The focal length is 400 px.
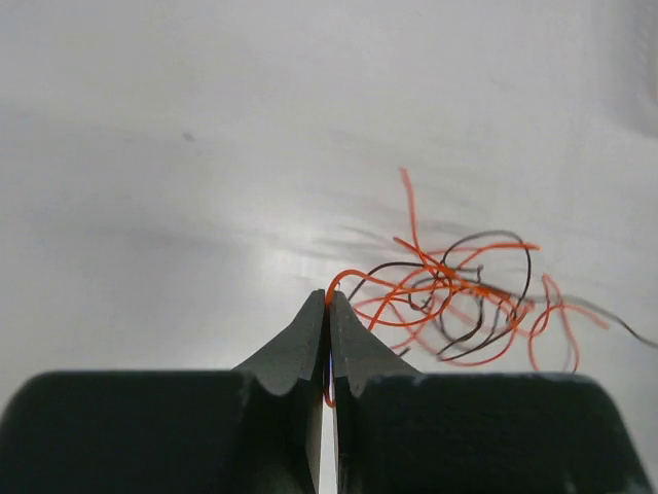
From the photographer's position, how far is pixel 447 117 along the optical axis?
0.29 meters

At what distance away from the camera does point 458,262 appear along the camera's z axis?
0.996ft

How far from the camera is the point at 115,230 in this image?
0.787ft

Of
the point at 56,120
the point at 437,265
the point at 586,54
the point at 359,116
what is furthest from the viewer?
the point at 586,54

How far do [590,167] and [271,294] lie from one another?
29.3 centimetres

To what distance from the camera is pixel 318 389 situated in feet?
0.27

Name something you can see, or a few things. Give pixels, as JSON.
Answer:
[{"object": "red-orange cable", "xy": [353, 273]}]

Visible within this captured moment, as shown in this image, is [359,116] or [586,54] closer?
[359,116]

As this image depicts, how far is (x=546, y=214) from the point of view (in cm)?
32.3

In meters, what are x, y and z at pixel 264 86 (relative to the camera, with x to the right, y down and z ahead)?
(-0.033, -0.109, 0.256)

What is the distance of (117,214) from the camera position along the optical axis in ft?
0.79

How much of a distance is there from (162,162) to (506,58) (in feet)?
0.88

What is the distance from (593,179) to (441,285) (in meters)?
0.17

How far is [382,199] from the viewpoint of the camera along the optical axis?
0.928 feet

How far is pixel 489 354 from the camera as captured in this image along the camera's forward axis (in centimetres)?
31.8

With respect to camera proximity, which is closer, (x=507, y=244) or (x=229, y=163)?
(x=229, y=163)

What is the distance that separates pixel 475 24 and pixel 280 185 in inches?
7.72

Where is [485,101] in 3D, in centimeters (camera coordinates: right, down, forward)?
(13.1, -11.9, 30.0)
